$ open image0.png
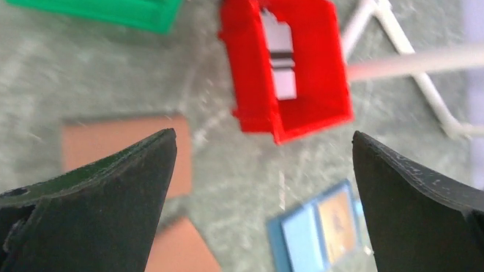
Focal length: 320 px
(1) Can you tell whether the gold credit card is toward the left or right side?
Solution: Right
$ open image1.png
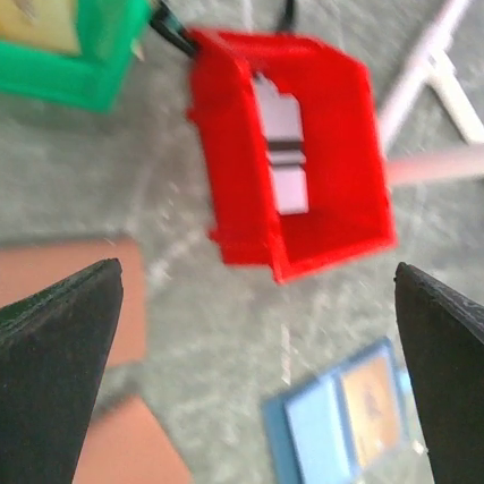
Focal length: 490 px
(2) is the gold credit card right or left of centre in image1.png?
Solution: Right
